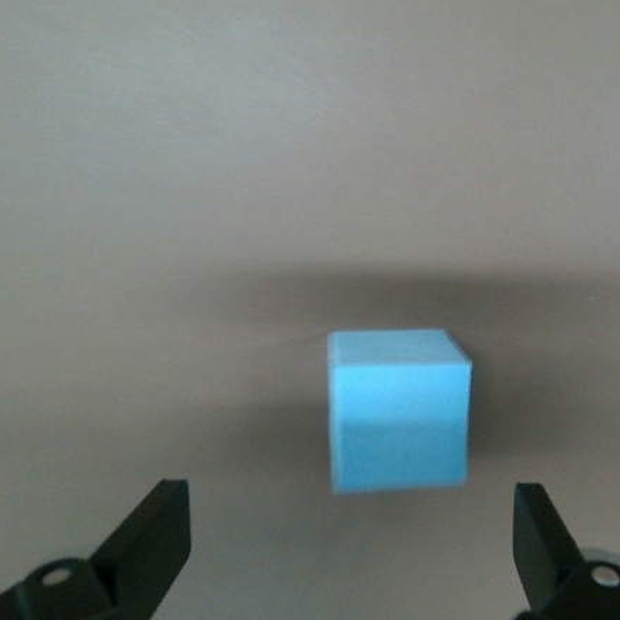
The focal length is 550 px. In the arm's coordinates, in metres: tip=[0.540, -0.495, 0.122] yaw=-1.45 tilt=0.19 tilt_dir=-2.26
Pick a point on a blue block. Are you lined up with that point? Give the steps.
Blue block: at (398, 381)
Where the gripper would land: (342, 405)
Error right in the image ≈ 0.023 m
Error up in the image ≈ 0.008 m
Image right, in the arm's axes = (cos(yaw), sin(yaw)) = (cos(-1.45), sin(-1.45)) = (0.121, -0.993)
Image up, in the arm's axes = (-sin(yaw), cos(yaw)) = (0.993, 0.121)
Move = error right · image right + error up · image up = 0.023 · (0.121, -0.993) + 0.008 · (0.993, 0.121) = (0.011, -0.022) m
New position = tip + move = (0.540, -0.495) + (0.011, -0.022) = (0.551, -0.517) m
Length of the move = √(0.011² + (-0.022)²) = 0.025 m
Lined up (within 0.02 m)? 0.025 ≥ 0.02, so no
